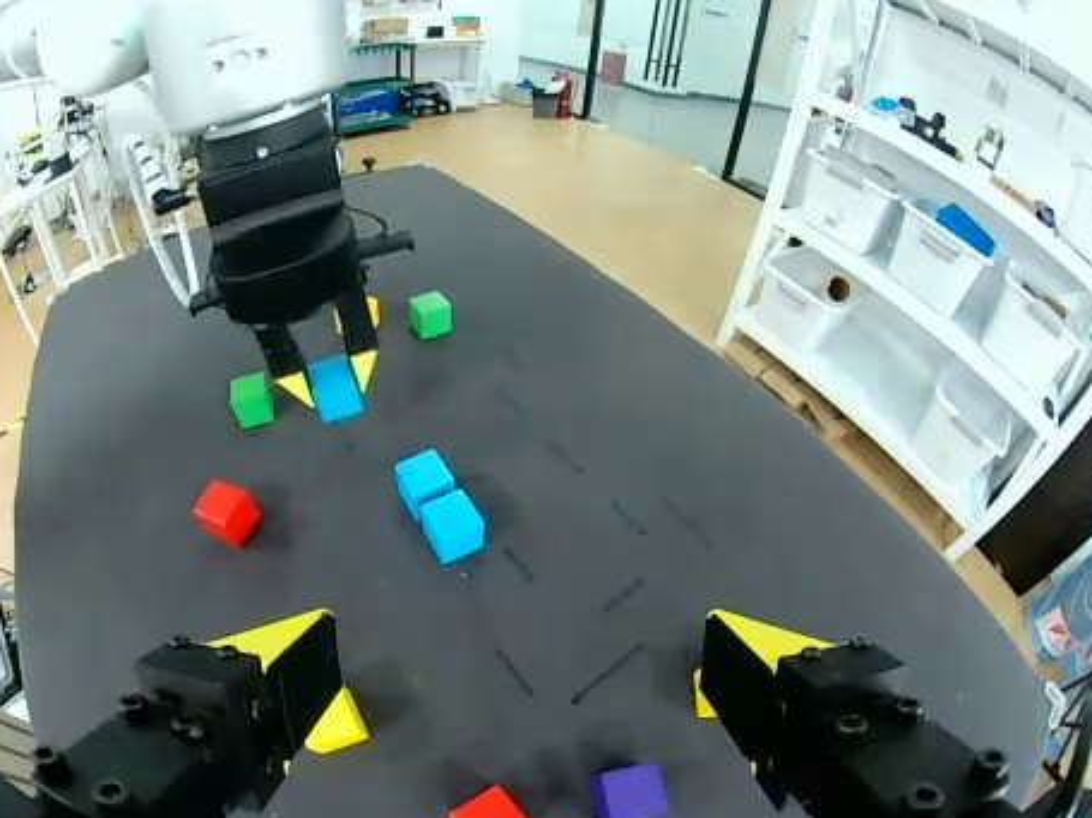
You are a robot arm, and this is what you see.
Using screen coordinates where y increases downward, is the dy needed to move a cursor from the purple cube at (627, 795) to the green cube at (430, 308) positive or negative? negative
Suppose a light puff of air blows the purple cube at (627, 795) slightly toward the camera's right. Do the purple cube at (627, 795) and the blue cube at (452, 519) end up closer together or further apart? further apart
If an ultrasonic sensor beside the lens pinged both, which echo would return first: the purple cube at (627, 795) or the green cube at (430, 308)? the purple cube
Going left to right through the image, is the purple cube at (627, 795) the first of the purple cube at (627, 795) and the blue cube at (452, 519) you would count? no
